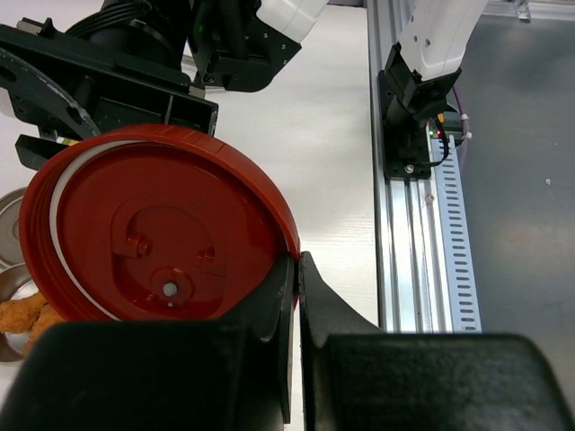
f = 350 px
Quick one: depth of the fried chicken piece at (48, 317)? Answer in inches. 15.3
